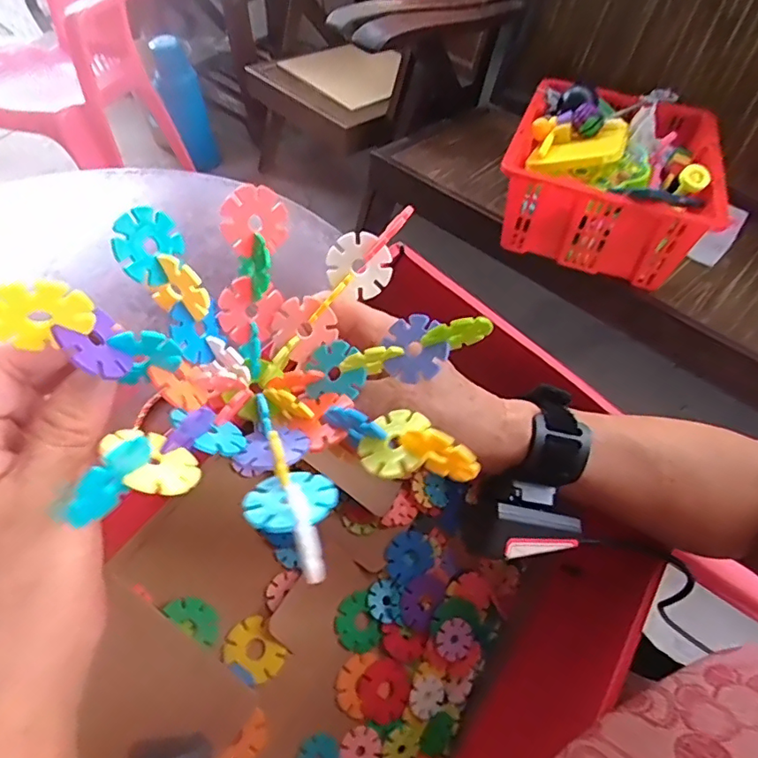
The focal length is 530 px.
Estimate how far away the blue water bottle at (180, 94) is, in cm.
152.0
